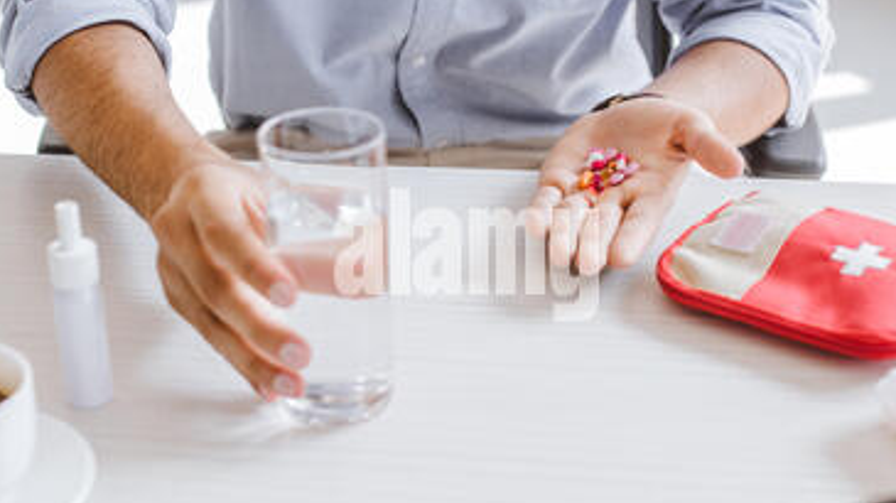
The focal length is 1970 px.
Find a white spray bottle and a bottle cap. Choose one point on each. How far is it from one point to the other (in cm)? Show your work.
White spray bottle: at (79, 312), depth: about 94.7 cm
Bottle cap: at (72, 251), depth: about 93.6 cm
Difference in the image plane: about 2.9 cm
Depth difference = 94.7 - 93.6 = 1.1 cm
Distance = sqrt(difference in the image plane^2 + depth difference^2) = sqrt(2.9^2 + 1.1^2) = 3.1 cm
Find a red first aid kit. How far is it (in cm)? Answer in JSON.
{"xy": [826, 278], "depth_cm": 102.5}
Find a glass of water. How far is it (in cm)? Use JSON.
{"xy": [335, 253], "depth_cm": 93.4}
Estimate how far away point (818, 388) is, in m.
0.98
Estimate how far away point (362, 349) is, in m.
0.96
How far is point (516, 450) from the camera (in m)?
0.94
